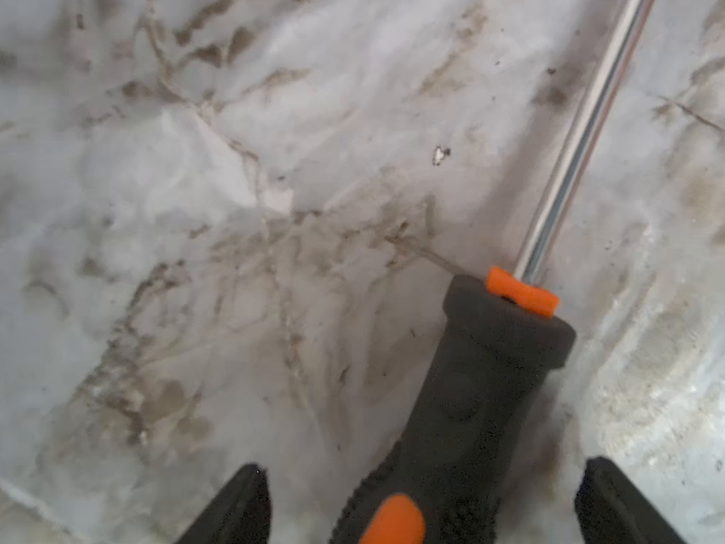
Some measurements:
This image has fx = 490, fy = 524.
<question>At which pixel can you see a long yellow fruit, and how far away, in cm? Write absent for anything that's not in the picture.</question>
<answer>absent</answer>
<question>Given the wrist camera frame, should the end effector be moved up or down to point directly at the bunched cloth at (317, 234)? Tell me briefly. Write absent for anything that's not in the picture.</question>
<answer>absent</answer>
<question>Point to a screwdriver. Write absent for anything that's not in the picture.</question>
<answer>(488, 361)</answer>
